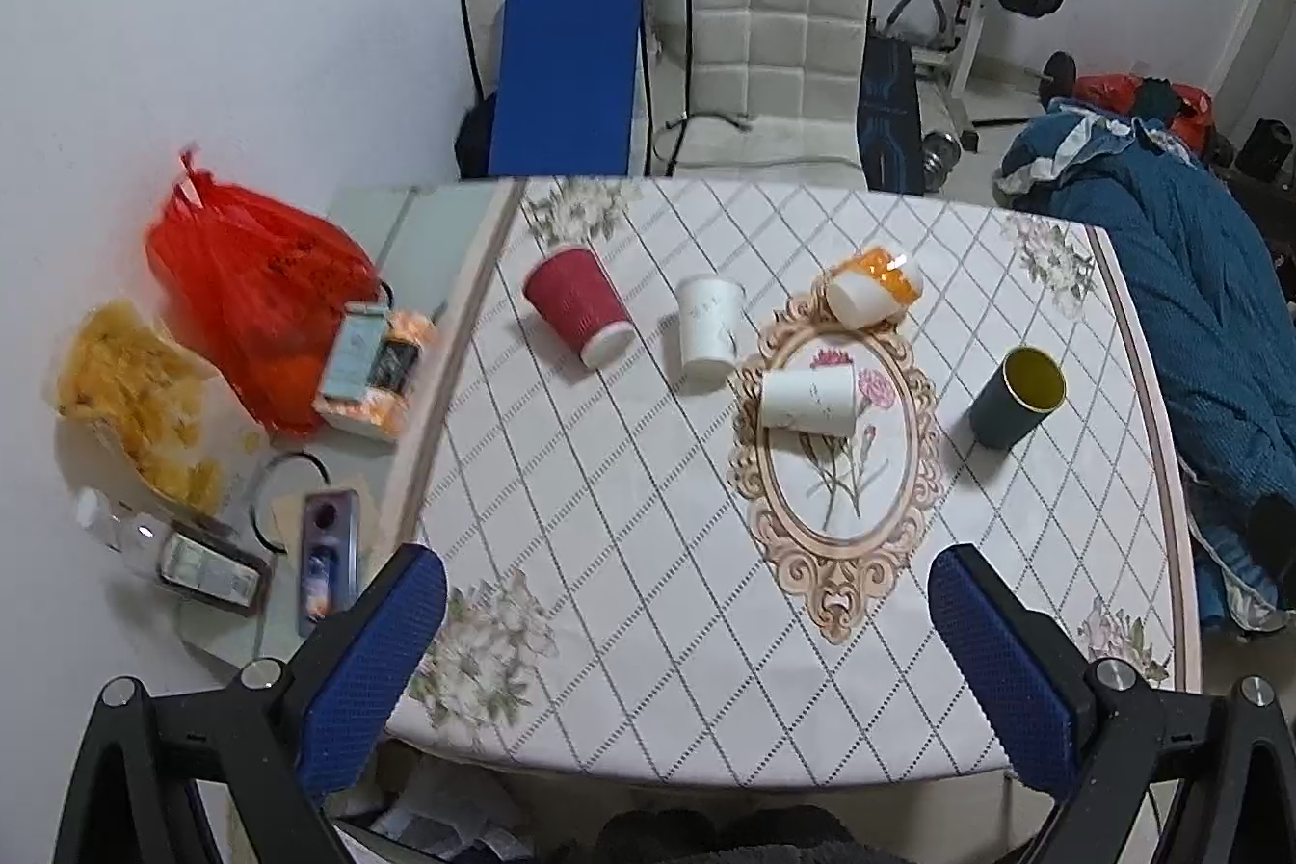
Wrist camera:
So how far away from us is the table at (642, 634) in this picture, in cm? 49.2
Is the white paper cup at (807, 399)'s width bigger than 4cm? Yep.
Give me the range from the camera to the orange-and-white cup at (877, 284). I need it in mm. 595
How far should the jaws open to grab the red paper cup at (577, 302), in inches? 3.1
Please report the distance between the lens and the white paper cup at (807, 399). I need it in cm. 53.8
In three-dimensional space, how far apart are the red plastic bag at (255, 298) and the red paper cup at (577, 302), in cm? 36.2
